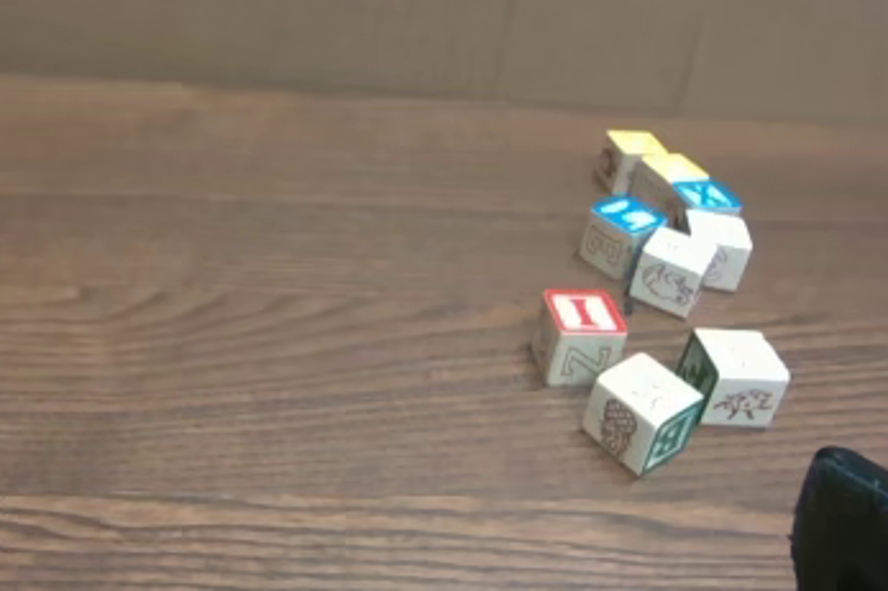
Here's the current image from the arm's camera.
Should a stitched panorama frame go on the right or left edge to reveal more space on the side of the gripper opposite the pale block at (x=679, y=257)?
Left
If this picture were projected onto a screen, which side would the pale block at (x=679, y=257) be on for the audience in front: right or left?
Right
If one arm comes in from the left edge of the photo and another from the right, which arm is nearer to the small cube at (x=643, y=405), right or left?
Right
